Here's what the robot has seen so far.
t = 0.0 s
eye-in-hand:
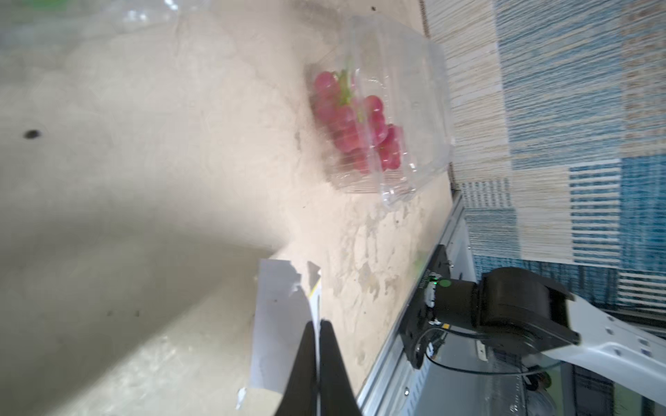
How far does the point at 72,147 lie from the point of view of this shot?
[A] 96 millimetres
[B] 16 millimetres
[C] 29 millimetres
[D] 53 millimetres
[A]
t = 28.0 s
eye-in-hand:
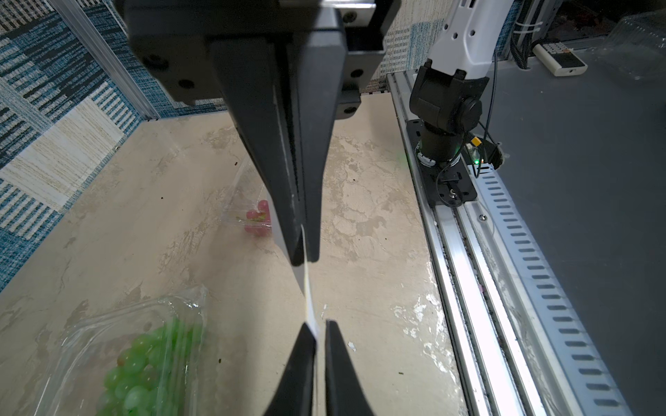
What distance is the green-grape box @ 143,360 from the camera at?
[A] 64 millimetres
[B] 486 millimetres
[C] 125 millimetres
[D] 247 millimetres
[D]
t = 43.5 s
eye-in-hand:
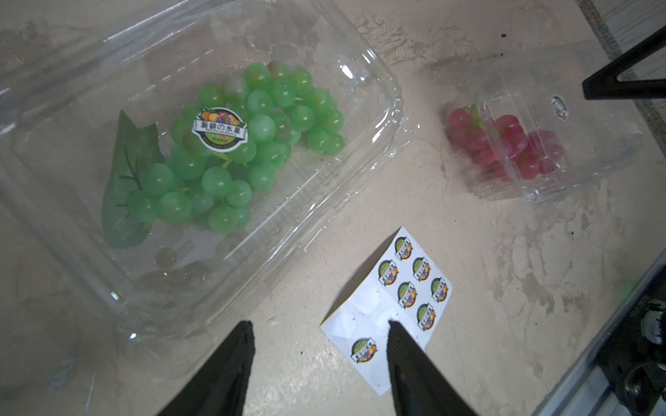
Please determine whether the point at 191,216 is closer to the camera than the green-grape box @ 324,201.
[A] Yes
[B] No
[A]
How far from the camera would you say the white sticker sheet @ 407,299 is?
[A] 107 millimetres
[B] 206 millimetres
[B]
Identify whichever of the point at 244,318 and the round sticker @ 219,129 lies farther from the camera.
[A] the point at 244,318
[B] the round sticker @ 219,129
[A]
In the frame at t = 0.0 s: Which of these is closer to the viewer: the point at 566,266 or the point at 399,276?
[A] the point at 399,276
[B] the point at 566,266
[A]
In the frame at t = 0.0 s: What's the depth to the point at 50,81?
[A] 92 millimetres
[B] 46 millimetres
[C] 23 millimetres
[A]
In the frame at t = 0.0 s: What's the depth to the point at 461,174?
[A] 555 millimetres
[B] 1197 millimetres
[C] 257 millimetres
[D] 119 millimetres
[A]
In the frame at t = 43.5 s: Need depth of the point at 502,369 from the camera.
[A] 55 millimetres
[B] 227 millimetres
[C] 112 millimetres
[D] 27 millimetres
[B]
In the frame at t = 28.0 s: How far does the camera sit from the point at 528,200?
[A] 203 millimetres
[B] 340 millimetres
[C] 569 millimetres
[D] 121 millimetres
[B]
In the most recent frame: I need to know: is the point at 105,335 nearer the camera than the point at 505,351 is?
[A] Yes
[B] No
[A]
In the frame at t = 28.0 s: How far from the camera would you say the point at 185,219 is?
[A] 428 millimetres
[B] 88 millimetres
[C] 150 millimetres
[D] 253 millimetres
[A]
